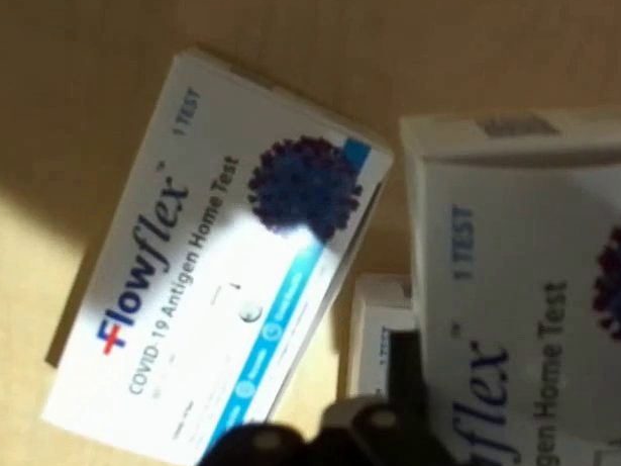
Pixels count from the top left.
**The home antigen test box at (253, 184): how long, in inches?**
5

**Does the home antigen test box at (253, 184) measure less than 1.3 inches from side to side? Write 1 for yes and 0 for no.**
0

